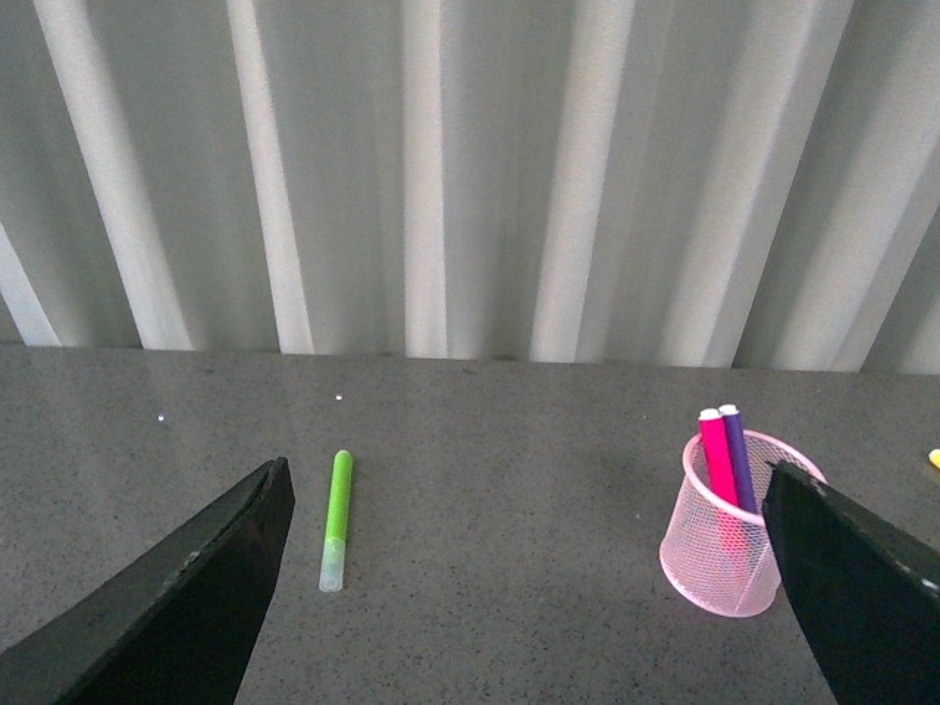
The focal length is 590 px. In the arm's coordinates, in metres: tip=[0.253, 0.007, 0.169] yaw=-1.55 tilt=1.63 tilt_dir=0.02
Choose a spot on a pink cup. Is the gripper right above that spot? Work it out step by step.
Pink cup: at (727, 536)
Where the gripper would land: below the image
Gap right in the image: about 0.158 m
Gap up in the image: about 0.193 m
Image right, in the arm's axes = (cos(yaw), sin(yaw)) = (cos(-1.55), sin(-1.55)) = (0.021, -1.000)
Image up, in the arm's axes = (-sin(yaw), cos(yaw)) = (1.000, 0.021)
Move = gap right * image right + gap up * image up = 0.158 * (0.021, -1.000) + 0.193 * (1.000, 0.021) = (0.196, -0.154) m
Goal = tip + move = (0.253, 0.007) + (0.196, -0.154) = (0.449, -0.147) m
Distance to move = sqrt(0.196^2 + (-0.154)^2) = 0.249 m
Lined up (within 0.02 m)? 0.249 >= 0.02, so no
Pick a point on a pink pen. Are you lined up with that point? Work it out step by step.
Pink pen: at (718, 457)
Where the gripper would land: below the image
Gap right in the image: about 0.159 m
Gap up in the image: about 0.228 m
Image right, in the arm's axes = (cos(yaw), sin(yaw)) = (cos(-1.55), sin(-1.55)) = (0.021, -1.000)
Image up, in the arm's axes = (-sin(yaw), cos(yaw)) = (1.000, 0.021)
Move = gap right * image right + gap up * image up = 0.159 * (0.021, -1.000) + 0.228 * (1.000, 0.021) = (0.231, -0.154) m
Goal = tip + move = (0.253, 0.007) + (0.231, -0.154) = (0.484, -0.147) m
Distance to move = sqrt(0.231^2 + (-0.154)^2) = 0.278 m
Lined up (within 0.02 m)? 0.278 >= 0.02, so no
